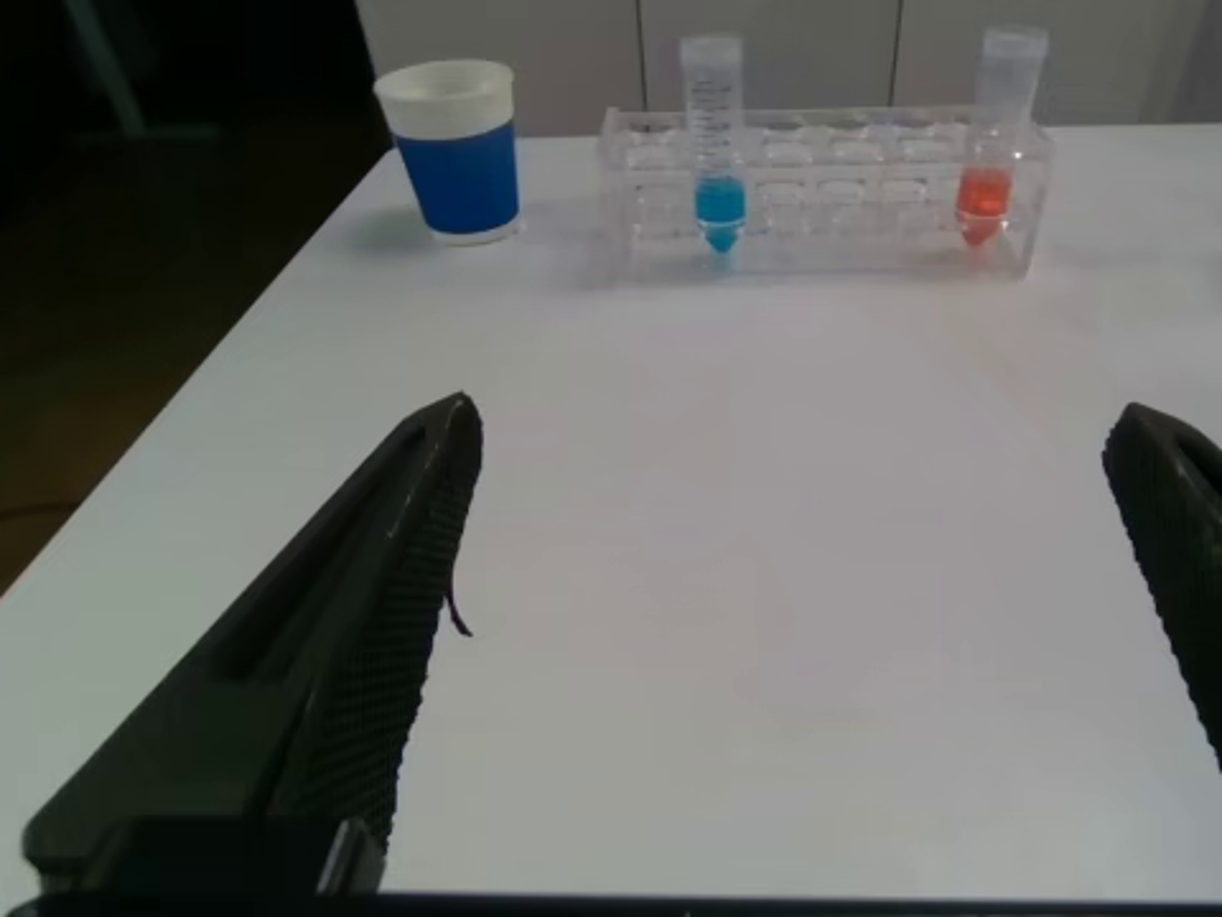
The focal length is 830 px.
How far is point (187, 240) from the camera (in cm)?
229.5
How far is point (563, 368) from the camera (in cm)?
40.6
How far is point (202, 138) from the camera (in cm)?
286.3
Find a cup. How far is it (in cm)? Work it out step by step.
Location: (467, 177)
Endpoints: (443, 61), (451, 242)
Span in the image = √((451 - 443)² + (242 - 61)²) = 181 px
True span ≈ 10.7 cm
Depth = focal length × true span / span in the image = 830 × 10.7 / 181 = 49.1 cm
